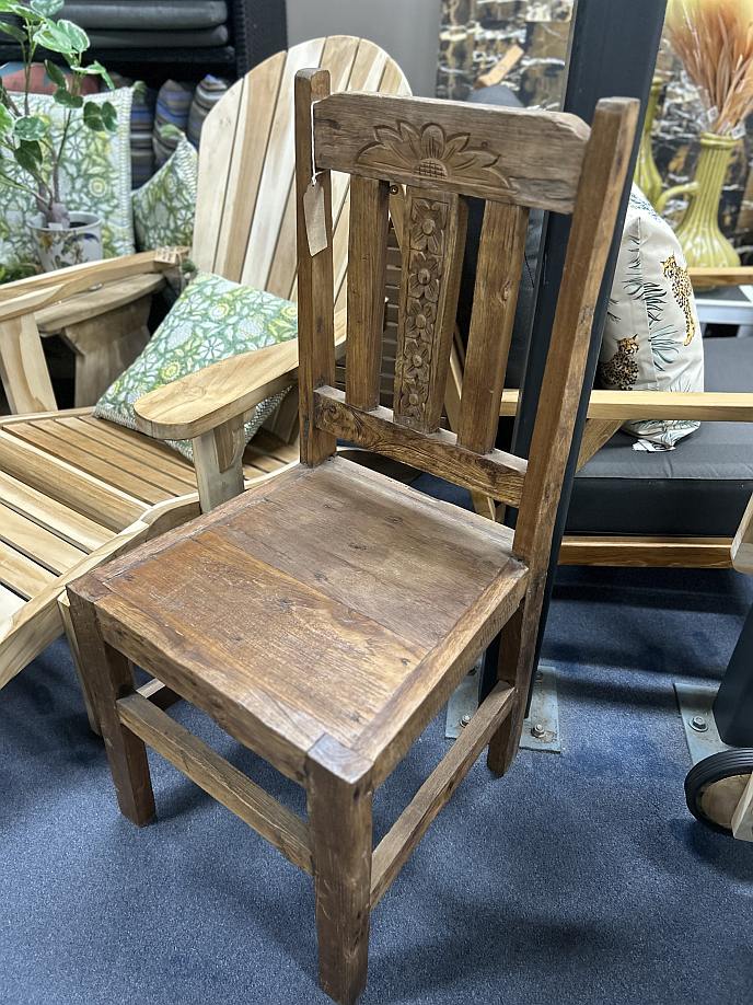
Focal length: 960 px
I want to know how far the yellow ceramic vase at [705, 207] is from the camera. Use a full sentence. In this image, the depth of the yellow ceramic vase at [705, 207] is roughly 2.10 m.
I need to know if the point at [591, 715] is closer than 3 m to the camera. Yes
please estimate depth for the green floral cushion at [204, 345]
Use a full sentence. The range from the camera to the green floral cushion at [204, 345] is 1.62 m.
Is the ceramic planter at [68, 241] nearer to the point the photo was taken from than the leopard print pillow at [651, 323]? No
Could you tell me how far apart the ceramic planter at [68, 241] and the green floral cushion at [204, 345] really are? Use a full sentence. The vector from the ceramic planter at [68, 241] to the green floral cushion at [204, 345] has a length of 0.44 m.
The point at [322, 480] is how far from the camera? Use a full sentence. The range from the camera to the point at [322, 480] is 1.39 m.
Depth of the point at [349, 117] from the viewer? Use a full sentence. The point at [349, 117] lies at roughly 1.14 m from the camera.
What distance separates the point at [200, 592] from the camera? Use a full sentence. The distance from the camera to the point at [200, 592] is 1.20 m.
